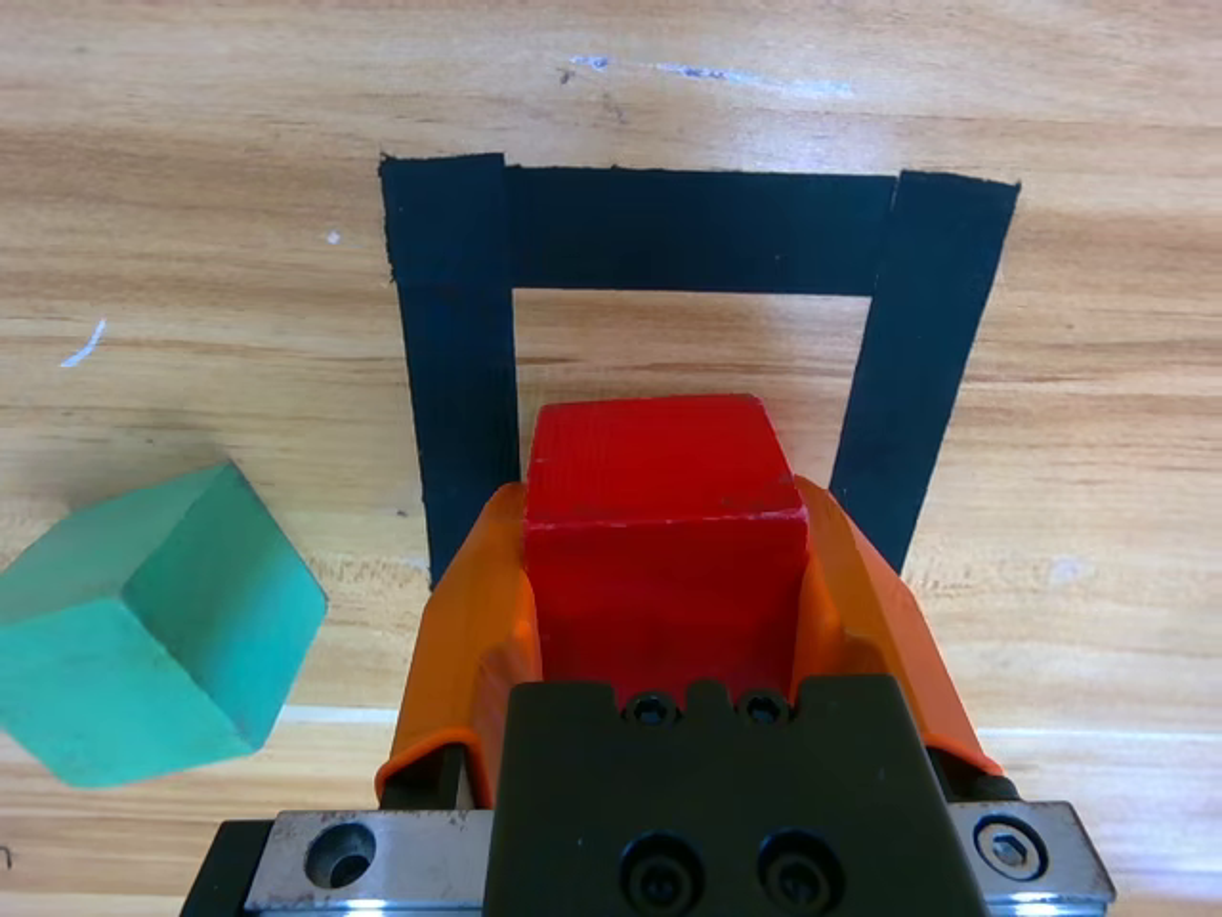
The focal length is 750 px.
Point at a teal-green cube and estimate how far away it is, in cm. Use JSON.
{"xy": [163, 612], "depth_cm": 12.2}
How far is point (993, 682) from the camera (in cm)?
17.9
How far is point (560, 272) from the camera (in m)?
0.128
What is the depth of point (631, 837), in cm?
6.5
